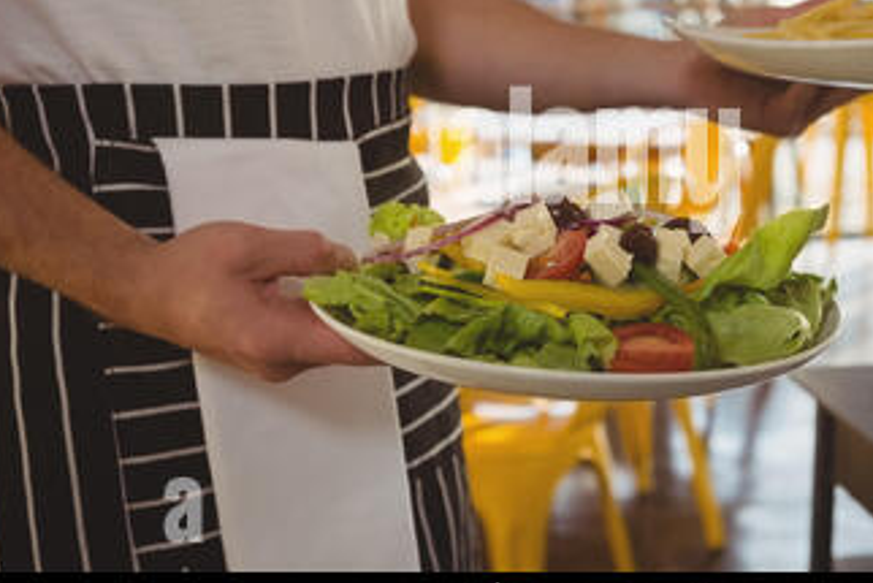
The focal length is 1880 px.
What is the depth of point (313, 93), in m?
1.22
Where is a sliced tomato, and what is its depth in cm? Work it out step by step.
Pixel: (652, 351)
Edge pixels: (616, 351), (692, 351)
Size in pixels = 692 - 616 = 76 px
Actual size ~ 3.7 cm
Distance = focal length * actual size / size in pixels = 1880 * 3.7 / 76 = 91.5 cm
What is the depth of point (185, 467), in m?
1.17
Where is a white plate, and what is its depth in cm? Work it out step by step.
Pixel: (576, 380)
Edge pixels: (310, 305), (820, 353)
Size in pixels = sqrt((820 - 310)**2 + (353 - 305)**2) = 512 px
Actual size ~ 24.0 cm
Distance = focal length * actual size / size in pixels = 1880 * 24.0 / 512 = 88.1 cm
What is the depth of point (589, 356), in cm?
91.3
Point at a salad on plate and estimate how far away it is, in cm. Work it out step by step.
Pixel: (581, 291)
Edge pixels: (310, 280), (830, 296)
Size in pixels = sqrt((830 - 310)**2 + (296 - 280)**2) = 520 px
Actual size ~ 26.7 cm
Distance = focal length * actual size / size in pixels = 1880 * 26.7 / 520 = 96.5 cm
